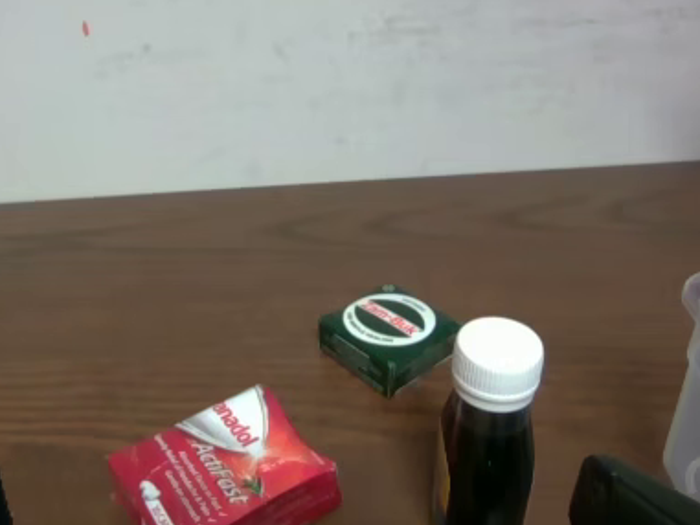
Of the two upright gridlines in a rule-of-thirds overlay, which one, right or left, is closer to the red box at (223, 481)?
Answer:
left
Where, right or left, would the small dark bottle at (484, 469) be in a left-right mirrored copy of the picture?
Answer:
left
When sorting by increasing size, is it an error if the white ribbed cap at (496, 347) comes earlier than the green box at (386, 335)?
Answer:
no
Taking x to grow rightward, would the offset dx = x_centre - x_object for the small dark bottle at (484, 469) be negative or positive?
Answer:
negative
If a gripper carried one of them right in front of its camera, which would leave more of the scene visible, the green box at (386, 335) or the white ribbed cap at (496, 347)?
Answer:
the white ribbed cap
